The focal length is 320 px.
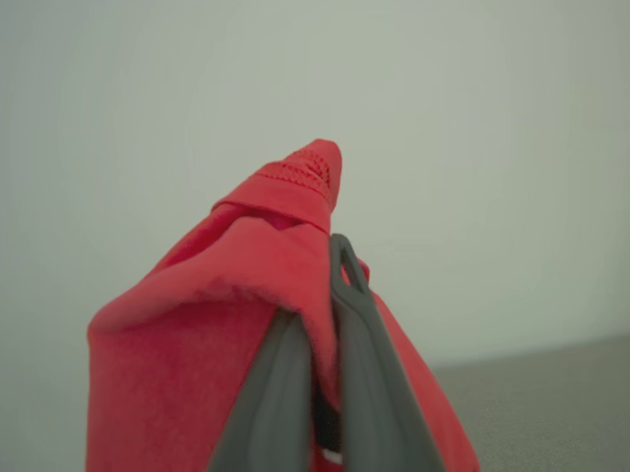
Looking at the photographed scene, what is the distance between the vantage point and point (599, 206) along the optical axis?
48.5 cm

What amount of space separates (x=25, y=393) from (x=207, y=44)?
1.969 ft

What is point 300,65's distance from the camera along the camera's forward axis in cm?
44.0

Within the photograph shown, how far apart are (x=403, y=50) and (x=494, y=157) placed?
0.634 ft

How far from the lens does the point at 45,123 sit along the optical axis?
436 mm

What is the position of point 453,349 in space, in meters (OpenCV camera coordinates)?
(0.224, 0.183, 0.510)

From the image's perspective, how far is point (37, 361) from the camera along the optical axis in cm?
48.8

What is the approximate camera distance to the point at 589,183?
48.7cm

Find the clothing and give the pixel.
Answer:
[205,341]

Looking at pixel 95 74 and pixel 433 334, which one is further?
pixel 433 334

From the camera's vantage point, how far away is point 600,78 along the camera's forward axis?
48.1 cm

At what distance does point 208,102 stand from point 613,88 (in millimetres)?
595

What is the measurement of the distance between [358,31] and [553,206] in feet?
1.222

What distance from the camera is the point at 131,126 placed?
447mm

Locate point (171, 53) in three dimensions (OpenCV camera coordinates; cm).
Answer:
(-18.4, -23.5, 42.6)

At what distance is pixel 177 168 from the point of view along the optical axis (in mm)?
460
